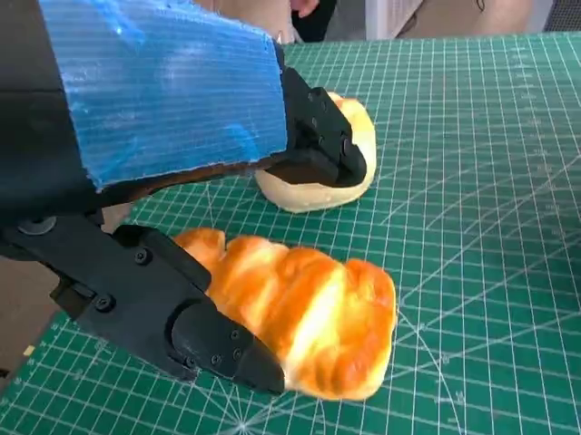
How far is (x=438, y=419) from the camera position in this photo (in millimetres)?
138

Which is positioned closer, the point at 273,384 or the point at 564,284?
the point at 273,384

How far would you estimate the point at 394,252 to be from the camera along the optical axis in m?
0.191

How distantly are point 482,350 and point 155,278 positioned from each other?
140 millimetres

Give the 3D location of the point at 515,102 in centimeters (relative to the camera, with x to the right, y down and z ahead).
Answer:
(16.2, -8.4, 25.3)

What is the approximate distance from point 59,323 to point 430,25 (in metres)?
2.154

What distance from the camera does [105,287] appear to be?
0.241 ft

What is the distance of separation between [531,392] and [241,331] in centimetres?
12.3

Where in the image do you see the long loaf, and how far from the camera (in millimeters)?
[304,313], 130 millimeters

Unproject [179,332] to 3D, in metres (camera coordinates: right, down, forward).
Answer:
(-0.026, 0.026, 0.082)

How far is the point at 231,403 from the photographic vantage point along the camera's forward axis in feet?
0.509

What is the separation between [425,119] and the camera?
25.8cm

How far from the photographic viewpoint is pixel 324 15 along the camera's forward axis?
1.295m

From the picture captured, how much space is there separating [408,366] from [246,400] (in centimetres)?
7.2

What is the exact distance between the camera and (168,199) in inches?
9.73

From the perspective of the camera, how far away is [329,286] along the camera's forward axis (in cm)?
13.6

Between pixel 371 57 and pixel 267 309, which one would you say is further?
pixel 371 57

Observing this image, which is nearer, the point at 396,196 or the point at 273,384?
the point at 273,384
